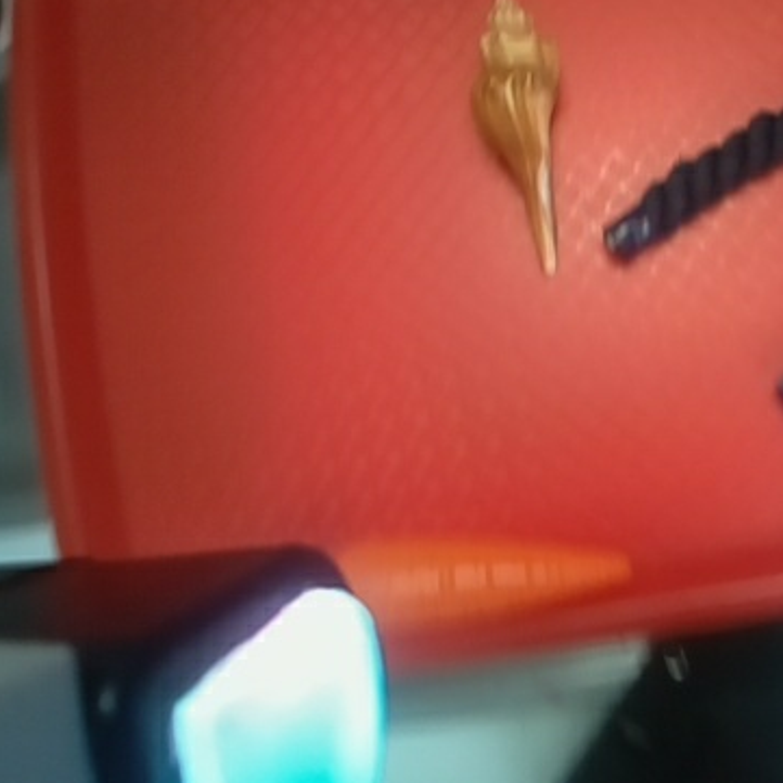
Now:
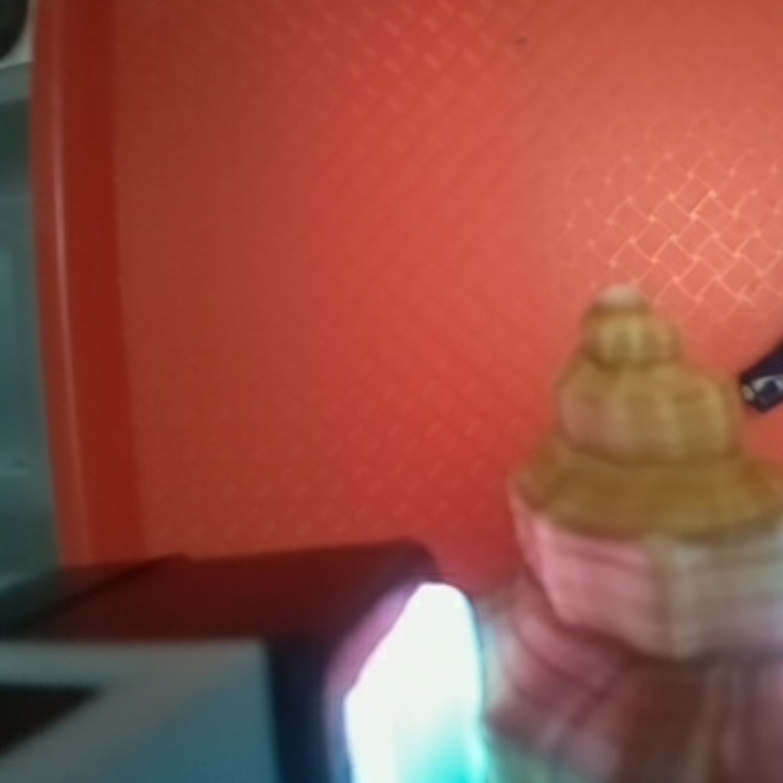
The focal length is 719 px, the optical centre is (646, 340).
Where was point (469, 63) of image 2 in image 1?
[367, 8]
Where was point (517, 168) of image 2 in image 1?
[412, 86]
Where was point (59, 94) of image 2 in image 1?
[36, 62]
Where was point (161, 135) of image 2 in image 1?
[120, 90]
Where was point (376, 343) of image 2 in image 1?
[306, 240]
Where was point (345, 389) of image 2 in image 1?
[283, 280]
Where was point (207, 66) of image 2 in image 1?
[155, 31]
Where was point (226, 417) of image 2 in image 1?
[185, 315]
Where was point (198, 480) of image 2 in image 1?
[163, 371]
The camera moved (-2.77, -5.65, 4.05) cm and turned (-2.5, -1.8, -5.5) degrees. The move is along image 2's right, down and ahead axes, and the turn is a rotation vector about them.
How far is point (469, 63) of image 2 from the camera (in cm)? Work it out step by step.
Match in image 1: (367, 8)
Lens distortion: too large to triangulate
Estimated depth ≈ 20.2 cm
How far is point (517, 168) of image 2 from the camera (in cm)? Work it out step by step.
Match in image 1: (412, 86)
Lens distortion: small
With the camera's turn undone = (412, 86) rotated by (2.5, 1.8, 5.5) degrees = (460, 32)
Shift in y = 32 - 168 = -136 px
Pixels from centre = 32 - 340 = -308 px
Depth = (focal length · move down - pixels from centre · move ahead) / shift = (719 · (-5.65) - (-308) · 4.05) / (-136) = (-4062.35 - (-1247.4)) / (-136) = -2814.95 / (-136) = 20.7 cm
